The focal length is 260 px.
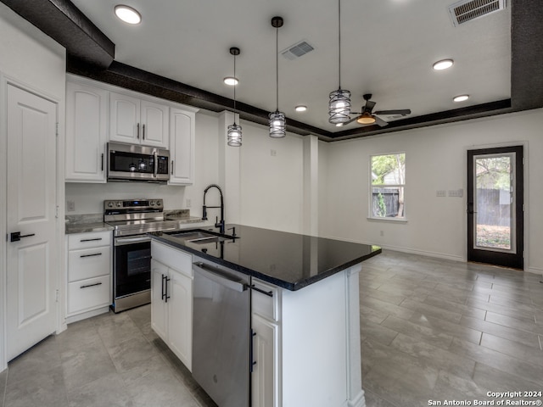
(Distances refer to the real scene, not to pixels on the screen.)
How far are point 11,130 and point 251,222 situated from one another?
3537 millimetres

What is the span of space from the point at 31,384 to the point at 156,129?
2.75 metres

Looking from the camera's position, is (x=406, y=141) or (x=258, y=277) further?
(x=406, y=141)

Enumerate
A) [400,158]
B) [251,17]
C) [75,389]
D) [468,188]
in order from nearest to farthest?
[75,389] → [251,17] → [468,188] → [400,158]

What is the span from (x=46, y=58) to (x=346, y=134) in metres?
5.29

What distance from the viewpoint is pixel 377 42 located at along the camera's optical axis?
2.54 metres

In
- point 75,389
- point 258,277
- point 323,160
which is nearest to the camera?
point 258,277

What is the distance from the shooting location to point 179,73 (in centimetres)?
317

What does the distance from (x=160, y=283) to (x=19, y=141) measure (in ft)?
5.10

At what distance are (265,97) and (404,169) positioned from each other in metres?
3.40

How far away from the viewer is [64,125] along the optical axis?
7.99 feet

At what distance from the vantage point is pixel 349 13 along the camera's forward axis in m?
2.14

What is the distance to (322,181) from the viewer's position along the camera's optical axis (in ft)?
22.1

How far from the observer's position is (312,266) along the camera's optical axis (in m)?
1.27

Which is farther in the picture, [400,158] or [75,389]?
[400,158]

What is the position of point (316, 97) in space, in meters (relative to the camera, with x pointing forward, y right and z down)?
(3.98, 0.68, -1.60)

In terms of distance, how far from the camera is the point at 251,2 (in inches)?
79.7

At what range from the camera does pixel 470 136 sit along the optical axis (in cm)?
465

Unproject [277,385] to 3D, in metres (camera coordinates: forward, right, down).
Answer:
(1.15, 0.02, 0.80)

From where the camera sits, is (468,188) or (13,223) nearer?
(13,223)

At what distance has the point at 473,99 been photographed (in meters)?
4.04

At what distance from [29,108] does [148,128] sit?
1.31 m

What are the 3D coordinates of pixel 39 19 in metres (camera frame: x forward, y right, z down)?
(2.01, -1.78, -1.41)
